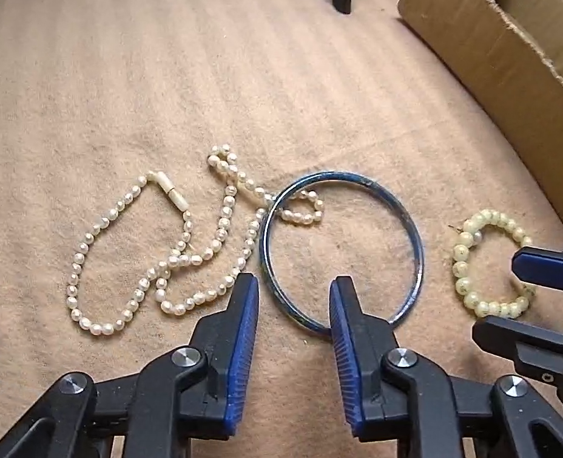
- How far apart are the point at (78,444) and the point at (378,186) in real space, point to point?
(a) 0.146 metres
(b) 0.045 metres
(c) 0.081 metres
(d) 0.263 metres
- a
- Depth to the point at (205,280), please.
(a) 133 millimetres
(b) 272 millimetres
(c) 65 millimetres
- a
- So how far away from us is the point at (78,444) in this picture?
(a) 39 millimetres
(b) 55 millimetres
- b
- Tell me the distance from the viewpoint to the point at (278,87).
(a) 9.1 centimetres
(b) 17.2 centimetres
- b
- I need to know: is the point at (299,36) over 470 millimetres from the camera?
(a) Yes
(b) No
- b
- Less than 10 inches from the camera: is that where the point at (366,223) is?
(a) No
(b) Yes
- b
